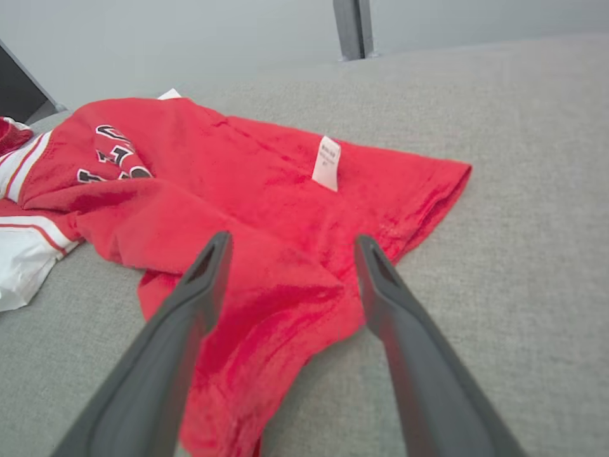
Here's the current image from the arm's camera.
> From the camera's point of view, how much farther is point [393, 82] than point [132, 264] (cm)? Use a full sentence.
Along the optical axis, point [393, 82] is offset behind point [132, 264] by 9.0 cm.
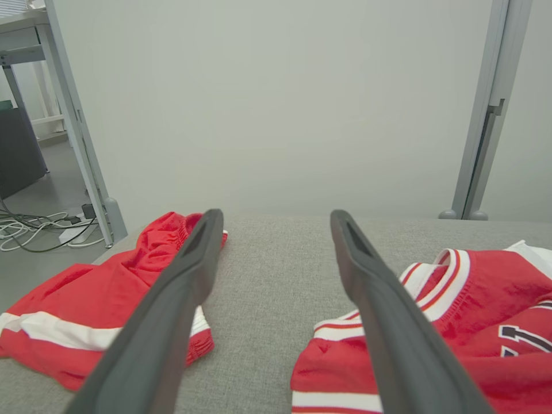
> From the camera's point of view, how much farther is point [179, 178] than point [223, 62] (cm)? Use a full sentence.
Along the optical axis, point [179, 178] is offset behind point [223, 62] by 17.1 cm.
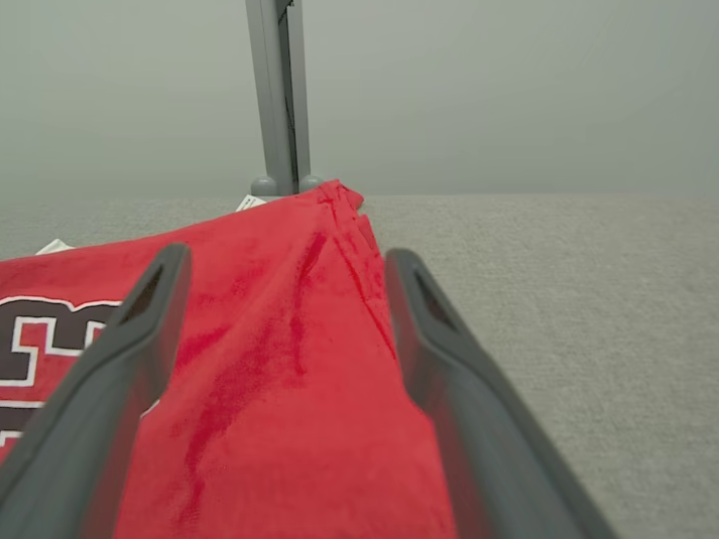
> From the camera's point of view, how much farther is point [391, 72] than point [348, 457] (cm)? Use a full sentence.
Along the optical axis, point [391, 72] is offset behind point [348, 457] by 40.6 cm.
